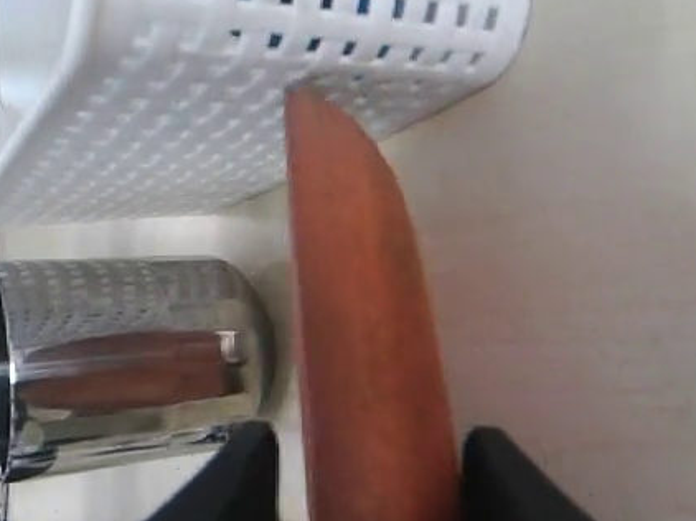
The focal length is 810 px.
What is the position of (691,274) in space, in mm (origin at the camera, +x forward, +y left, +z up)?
(135, -57, -2)

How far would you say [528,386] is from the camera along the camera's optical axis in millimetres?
166

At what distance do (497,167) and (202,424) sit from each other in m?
0.137

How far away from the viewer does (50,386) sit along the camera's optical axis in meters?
0.228

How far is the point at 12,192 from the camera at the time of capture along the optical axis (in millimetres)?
208

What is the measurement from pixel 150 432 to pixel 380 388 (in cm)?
16.3

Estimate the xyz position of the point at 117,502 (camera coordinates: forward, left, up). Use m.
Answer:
(0.434, 0.123, -0.129)

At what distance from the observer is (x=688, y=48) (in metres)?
0.135

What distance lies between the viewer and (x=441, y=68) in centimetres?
15.8

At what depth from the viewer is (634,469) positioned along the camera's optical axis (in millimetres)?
145

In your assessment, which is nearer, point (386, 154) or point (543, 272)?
point (543, 272)

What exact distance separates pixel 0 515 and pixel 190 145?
2.252 ft

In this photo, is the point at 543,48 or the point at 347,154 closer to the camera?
the point at 347,154

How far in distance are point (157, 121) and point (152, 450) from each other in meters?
0.133

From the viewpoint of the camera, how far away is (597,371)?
15.1 centimetres

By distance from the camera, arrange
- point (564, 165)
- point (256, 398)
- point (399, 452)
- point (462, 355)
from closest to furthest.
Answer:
point (399, 452) < point (564, 165) < point (462, 355) < point (256, 398)

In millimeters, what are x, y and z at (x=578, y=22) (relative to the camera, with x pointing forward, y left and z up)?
(154, -43, 45)

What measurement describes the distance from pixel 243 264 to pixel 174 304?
38mm

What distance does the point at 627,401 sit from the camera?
14.6 cm

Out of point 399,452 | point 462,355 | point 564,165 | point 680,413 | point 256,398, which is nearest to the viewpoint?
point 399,452

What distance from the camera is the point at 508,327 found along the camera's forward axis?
0.171m

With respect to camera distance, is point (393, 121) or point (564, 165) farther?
point (393, 121)

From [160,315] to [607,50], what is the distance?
0.154 meters
